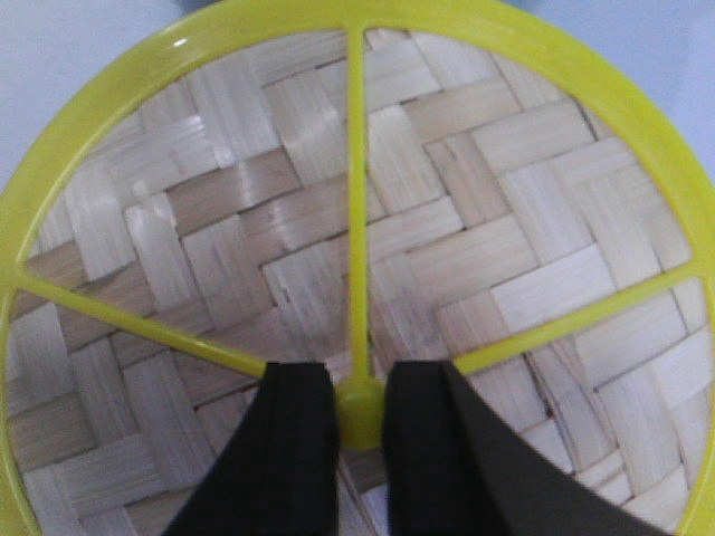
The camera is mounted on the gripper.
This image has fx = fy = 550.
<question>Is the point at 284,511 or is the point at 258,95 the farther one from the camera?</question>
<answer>That's the point at 258,95.</answer>
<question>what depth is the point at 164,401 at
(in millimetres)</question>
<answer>Maybe 135 millimetres.</answer>
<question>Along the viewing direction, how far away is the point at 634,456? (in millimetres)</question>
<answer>Depth: 135 millimetres.</answer>
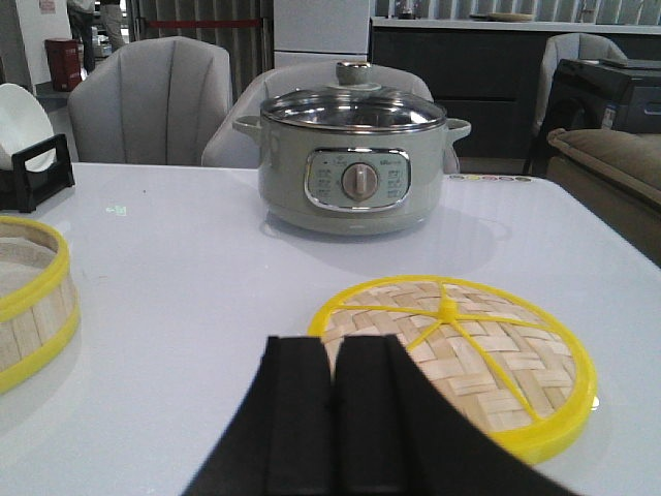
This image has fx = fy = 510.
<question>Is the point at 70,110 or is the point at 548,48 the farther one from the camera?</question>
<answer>That's the point at 548,48.</answer>
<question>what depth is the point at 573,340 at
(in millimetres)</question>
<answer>Maybe 412 millimetres.</answer>
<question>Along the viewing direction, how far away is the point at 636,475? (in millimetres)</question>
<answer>Depth: 319 millimetres.</answer>
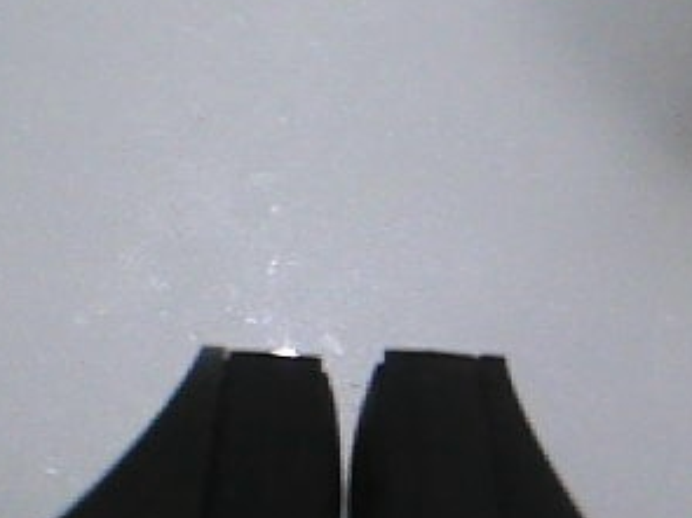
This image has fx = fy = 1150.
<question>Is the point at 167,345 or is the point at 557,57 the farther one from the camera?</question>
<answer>That's the point at 557,57.</answer>
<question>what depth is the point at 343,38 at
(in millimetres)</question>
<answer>Maybe 466 millimetres.</answer>
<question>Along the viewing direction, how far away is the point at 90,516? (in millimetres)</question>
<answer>Depth: 85 millimetres.</answer>
